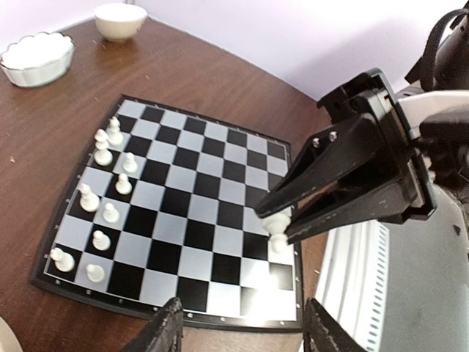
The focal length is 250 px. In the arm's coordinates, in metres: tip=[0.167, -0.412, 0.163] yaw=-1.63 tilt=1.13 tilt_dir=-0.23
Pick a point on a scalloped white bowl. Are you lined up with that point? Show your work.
Scalloped white bowl: pixel (39, 75)
Spot straight below the gripper: (192, 330)
Gap right in the picture ≈ -0.305 m
Gap up in the picture ≈ 0.287 m
Picture right, in the arm's axes = (cos(yaw), sin(yaw)) = (cos(-1.63), sin(-1.63)) = (-0.059, -0.998)
Picture up, in the arm's axes = (-sin(yaw), cos(yaw)) = (0.998, -0.059)
Move = gap right × picture right + gap up × picture up = -0.305 × (-0.059, -0.998) + 0.287 × (0.998, -0.059) = (0.304, 0.287) m
Target = tip + move = (0.167, -0.412) + (0.304, 0.287) = (0.471, -0.125) m
Length of the move = √(0.304² + 0.287²) = 0.418 m
Lined up (within 0.02 m)? 0.418 ≥ 0.02, so no
